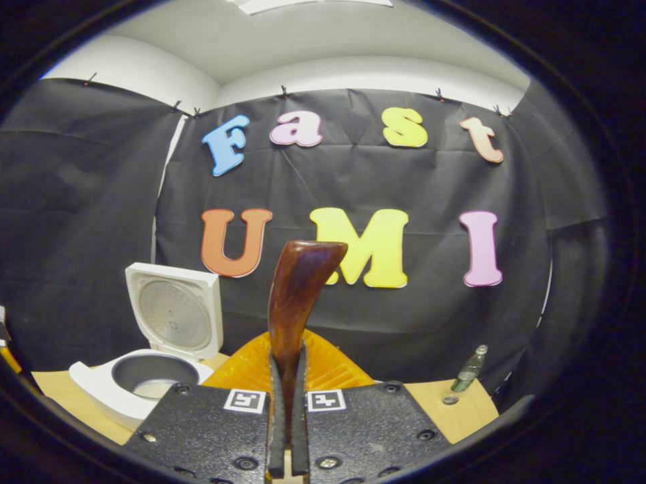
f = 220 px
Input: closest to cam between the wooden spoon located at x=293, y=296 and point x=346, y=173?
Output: wooden spoon located at x=293, y=296
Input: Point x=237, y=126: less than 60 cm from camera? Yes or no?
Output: no
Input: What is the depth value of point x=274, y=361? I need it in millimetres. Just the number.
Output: 88
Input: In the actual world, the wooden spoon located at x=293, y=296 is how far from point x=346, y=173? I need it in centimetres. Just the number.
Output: 74.9
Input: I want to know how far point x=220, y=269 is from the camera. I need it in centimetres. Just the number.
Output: 74.8
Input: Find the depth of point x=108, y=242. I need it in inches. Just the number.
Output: 21.5
